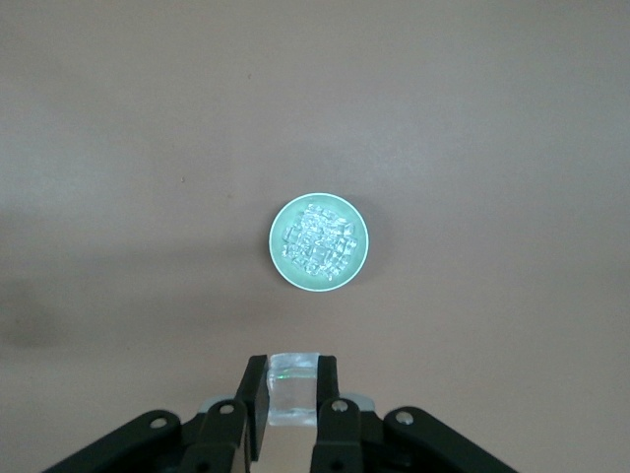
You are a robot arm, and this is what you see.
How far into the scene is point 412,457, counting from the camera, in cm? 9.9
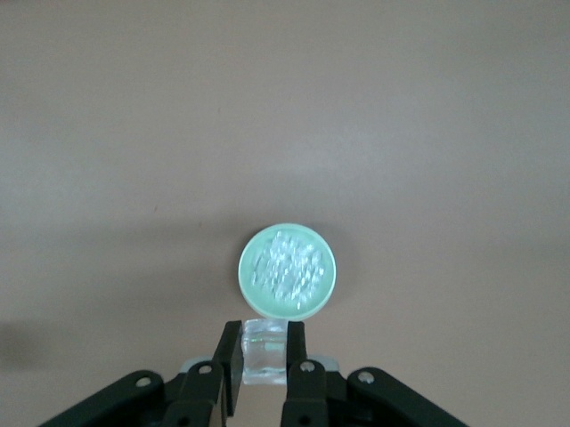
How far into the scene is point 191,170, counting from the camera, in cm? 51.5
